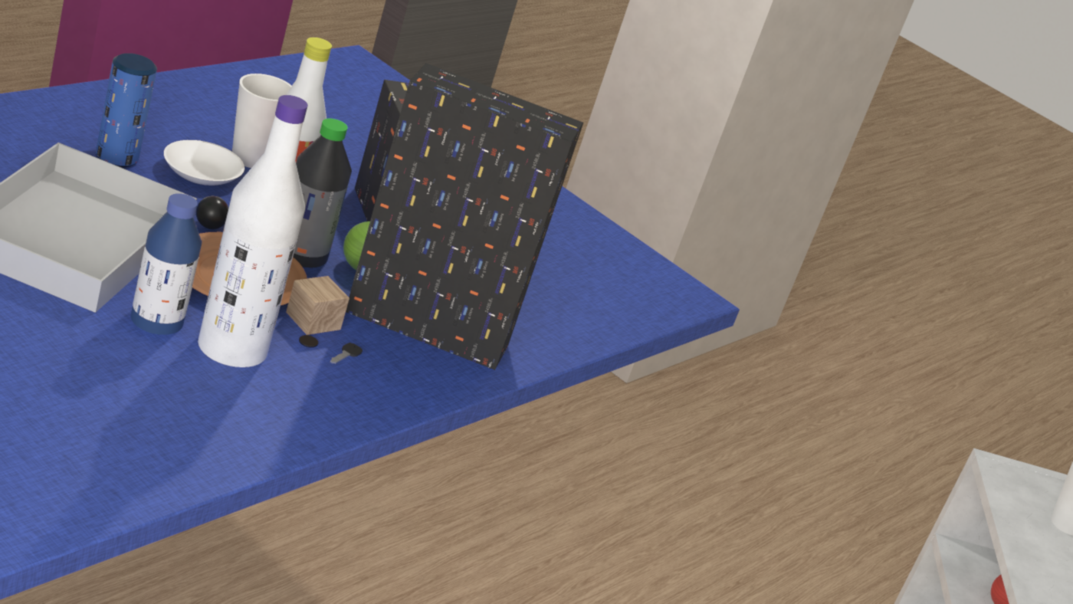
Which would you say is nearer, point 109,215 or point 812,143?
point 109,215

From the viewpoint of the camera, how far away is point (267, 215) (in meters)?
1.806

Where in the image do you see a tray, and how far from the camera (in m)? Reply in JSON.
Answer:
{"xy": [77, 224], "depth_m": 2.040}

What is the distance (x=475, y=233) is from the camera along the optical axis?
77.56 inches

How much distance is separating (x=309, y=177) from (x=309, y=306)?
16.8 centimetres

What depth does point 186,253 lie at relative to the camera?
1862mm

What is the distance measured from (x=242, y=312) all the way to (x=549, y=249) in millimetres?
576

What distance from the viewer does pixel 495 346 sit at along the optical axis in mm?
2027

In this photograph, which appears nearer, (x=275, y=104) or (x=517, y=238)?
(x=517, y=238)

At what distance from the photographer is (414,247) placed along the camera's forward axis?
1.996 metres

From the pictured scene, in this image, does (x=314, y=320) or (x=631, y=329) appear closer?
(x=314, y=320)

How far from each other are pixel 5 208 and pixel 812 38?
204.4cm

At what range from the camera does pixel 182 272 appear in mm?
1874

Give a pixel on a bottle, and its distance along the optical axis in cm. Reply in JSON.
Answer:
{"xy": [322, 192], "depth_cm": 206.2}

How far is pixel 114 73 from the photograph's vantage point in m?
2.127

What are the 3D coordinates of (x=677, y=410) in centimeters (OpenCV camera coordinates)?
(30.5, 23.5, 385.7)

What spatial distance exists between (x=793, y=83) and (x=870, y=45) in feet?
0.893

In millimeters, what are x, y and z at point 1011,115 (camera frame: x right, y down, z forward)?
(1641, -645, 6139)

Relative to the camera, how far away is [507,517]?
11.004 ft
